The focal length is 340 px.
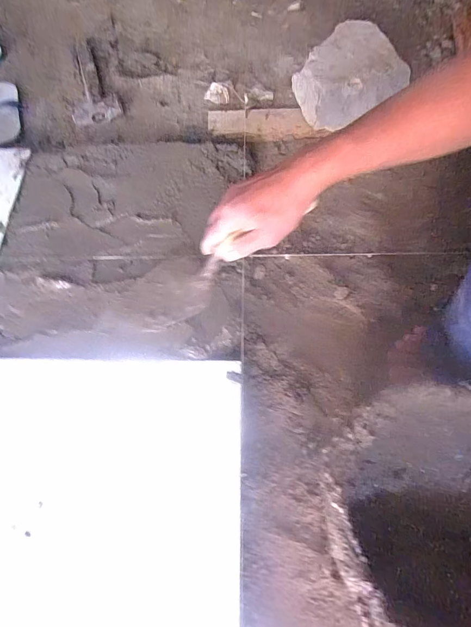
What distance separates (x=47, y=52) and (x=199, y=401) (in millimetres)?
921

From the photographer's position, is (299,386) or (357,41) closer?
(299,386)

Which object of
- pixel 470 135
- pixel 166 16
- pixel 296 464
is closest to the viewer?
pixel 470 135

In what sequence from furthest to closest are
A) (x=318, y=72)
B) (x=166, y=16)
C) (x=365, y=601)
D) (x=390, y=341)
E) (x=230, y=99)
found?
1. (x=166, y=16)
2. (x=230, y=99)
3. (x=318, y=72)
4. (x=390, y=341)
5. (x=365, y=601)

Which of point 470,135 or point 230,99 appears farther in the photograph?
point 230,99

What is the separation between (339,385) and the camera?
48.7cm

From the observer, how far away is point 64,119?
29.38 inches

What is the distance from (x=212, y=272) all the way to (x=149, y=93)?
58.6 centimetres

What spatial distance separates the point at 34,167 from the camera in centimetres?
61.7

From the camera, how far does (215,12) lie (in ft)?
3.116

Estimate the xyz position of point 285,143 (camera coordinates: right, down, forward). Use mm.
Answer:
(103, -349, 686)

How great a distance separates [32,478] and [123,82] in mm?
819

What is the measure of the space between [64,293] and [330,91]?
0.591 m

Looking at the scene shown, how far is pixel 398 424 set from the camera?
0.366 m

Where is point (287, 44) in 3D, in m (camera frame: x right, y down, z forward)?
(0.125, -0.640, 0.796)

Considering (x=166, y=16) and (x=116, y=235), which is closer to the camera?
(x=116, y=235)

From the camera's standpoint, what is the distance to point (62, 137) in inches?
28.20

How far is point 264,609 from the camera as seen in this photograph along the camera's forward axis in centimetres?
37.6

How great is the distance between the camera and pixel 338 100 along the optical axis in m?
0.632

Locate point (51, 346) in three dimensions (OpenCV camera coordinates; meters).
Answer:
(-0.270, 0.049, 0.492)

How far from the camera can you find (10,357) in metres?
0.485

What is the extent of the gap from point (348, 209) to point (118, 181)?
0.431 meters

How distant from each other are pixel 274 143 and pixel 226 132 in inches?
3.95
